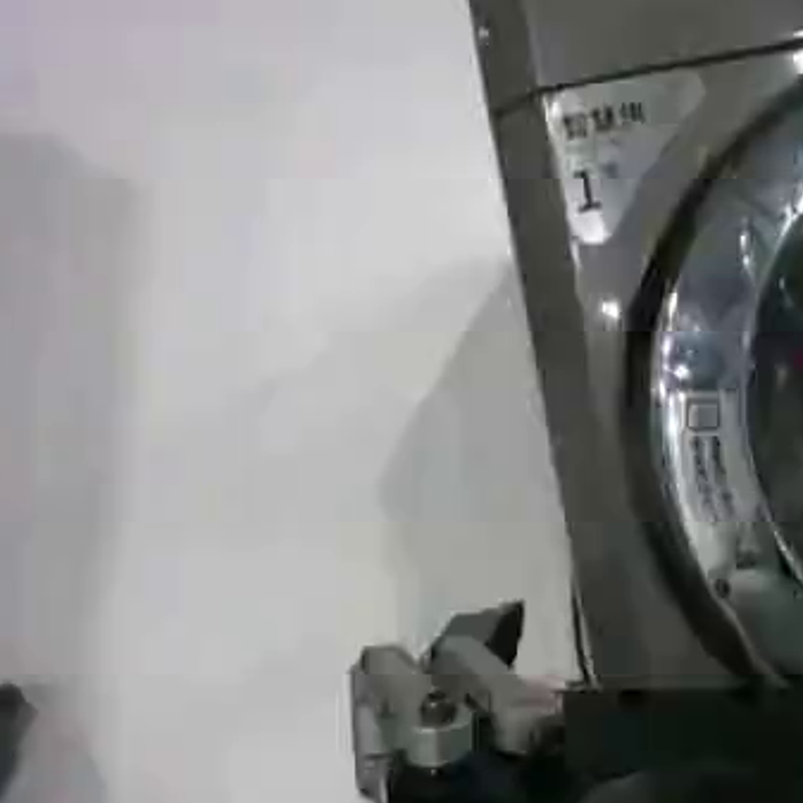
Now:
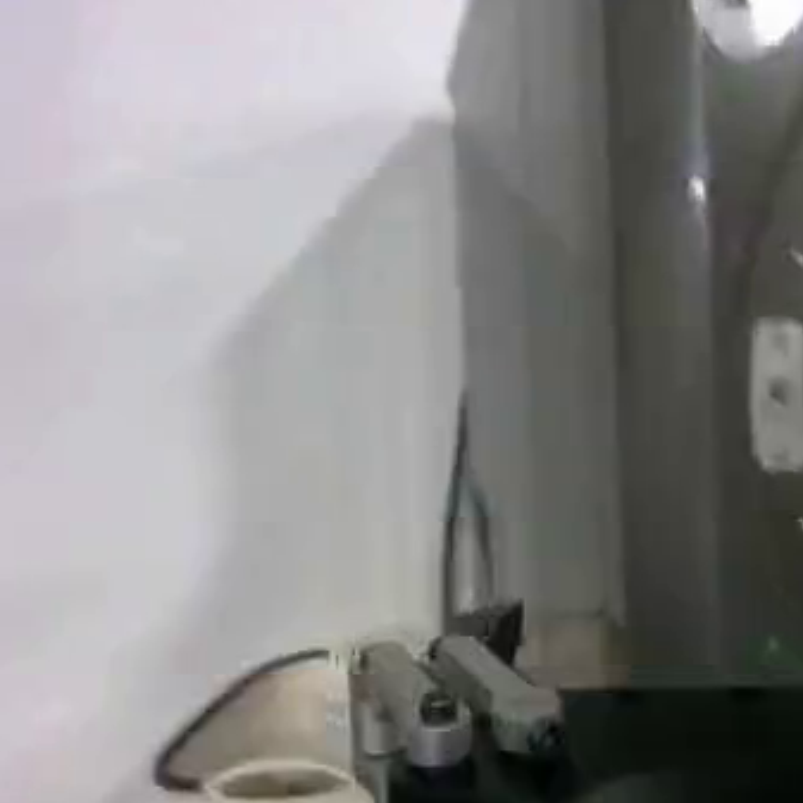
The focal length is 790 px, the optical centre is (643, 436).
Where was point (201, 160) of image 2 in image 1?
[354, 329]
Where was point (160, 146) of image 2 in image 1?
[326, 325]
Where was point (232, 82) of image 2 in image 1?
[368, 266]
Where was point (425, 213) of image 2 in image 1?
[520, 332]
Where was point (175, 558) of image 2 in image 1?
[371, 631]
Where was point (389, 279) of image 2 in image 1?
[499, 391]
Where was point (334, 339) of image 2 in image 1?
[465, 445]
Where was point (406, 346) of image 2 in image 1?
[519, 441]
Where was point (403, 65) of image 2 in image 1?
[488, 221]
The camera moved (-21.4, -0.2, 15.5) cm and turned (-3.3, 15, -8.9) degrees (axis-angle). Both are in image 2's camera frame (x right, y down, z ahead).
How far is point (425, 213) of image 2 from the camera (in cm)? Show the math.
In image 1: (520, 332)
Lens distortion: small
With the camera's turn undone = (520, 332) rotated by (3.3, -15, 8.9) degrees = (316, 239)
Parallax in x = 316 - 425 = -109 px
Pixels from centre = 316 - 643 = -327 px
Depth = (focal length * move right - pixels from centre * move ahead) / parallax = (790 * (-21.4) - (-327) * 15.5) / (-109) = (-16906 - (-5068.5)) / (-109) = -11837.5 / (-109) = 108.6 cm
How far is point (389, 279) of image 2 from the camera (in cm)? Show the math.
In image 1: (499, 391)
Lens distortion: small
With the camera's turn undone = (499, 391) rotated by (3.3, -15, 8.9) degrees = (282, 298)
Parallax in x = 282 - 389 = -107 px
Pixels from centre = 282 - 643 = -361 px
Depth = (focal length * move right - pixels from centre * move ahead) / parallax = (790 * (-21.4) - (-361) * 15.5) / (-107) = (-16906 - (-5595.5)) / (-107) = -11310.5 / (-107) = 105.7 cm
